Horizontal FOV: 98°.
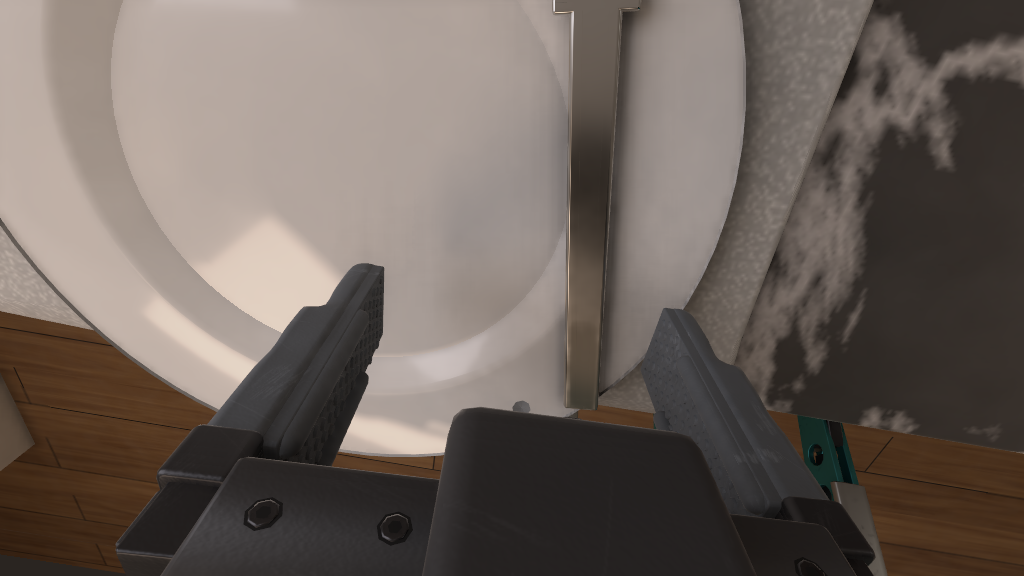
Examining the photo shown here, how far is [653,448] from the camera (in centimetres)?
5.3

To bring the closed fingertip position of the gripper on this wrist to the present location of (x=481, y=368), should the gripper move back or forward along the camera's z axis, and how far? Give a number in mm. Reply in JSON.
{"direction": "forward", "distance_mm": 44}

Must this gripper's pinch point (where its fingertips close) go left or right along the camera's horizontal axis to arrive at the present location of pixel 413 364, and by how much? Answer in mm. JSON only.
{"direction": "left", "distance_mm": 49}

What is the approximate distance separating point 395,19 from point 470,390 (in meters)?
0.15

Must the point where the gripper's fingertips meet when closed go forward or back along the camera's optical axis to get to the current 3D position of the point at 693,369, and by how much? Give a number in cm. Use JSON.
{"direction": "back", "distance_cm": 3.3}

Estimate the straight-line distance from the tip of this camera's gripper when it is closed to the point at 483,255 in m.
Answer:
0.04

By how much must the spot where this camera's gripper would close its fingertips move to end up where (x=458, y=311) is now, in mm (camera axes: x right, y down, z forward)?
(-26, -1, 39)

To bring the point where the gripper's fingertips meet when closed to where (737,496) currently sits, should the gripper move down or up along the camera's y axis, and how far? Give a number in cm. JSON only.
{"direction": "down", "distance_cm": 3.4}

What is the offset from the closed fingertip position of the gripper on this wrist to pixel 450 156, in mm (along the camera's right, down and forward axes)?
(-25, -60, 7)

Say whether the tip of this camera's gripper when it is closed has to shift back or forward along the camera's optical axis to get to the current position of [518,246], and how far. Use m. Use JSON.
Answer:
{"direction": "forward", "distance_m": 0.023}

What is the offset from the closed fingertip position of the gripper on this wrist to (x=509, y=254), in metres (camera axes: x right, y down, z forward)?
(-0.004, -0.025, 0.025)

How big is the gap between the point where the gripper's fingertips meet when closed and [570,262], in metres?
0.03

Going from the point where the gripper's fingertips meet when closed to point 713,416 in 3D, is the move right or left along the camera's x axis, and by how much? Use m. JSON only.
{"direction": "right", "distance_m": 0.046}

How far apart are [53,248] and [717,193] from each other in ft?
0.85

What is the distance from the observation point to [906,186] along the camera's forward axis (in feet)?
0.57

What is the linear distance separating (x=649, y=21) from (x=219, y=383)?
23.3 centimetres

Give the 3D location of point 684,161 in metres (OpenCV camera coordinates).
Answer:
(0.058, -0.043, 0.152)

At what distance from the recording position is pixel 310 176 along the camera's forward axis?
0.17 meters

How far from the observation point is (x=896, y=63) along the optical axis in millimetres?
154

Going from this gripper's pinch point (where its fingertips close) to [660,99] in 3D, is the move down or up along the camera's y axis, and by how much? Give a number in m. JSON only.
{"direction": "up", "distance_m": 0.072}
